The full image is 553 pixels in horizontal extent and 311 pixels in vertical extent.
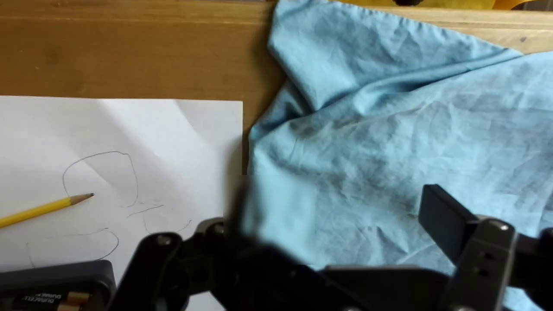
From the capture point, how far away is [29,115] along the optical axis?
0.222 metres

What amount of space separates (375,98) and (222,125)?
11.9 centimetres

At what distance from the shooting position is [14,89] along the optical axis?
215mm

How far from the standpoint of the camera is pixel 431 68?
0.251 meters

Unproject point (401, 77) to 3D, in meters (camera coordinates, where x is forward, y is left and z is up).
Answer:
(0.245, -0.095, 0.062)

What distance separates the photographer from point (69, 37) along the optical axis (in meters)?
0.209

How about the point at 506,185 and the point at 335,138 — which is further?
the point at 506,185

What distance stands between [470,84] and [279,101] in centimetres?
15.3

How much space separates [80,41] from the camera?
211mm

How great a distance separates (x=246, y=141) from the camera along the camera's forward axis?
25.5cm

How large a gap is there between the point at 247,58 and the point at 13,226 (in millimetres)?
224

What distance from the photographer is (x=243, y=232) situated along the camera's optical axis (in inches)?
4.73

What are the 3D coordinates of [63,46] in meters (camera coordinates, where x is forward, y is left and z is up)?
(0.210, 0.142, 0.073)

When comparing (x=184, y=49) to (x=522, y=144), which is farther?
(x=522, y=144)

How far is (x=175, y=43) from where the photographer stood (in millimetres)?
220

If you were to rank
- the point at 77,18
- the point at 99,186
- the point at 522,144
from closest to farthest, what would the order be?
the point at 77,18, the point at 99,186, the point at 522,144

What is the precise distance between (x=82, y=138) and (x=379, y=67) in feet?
0.759

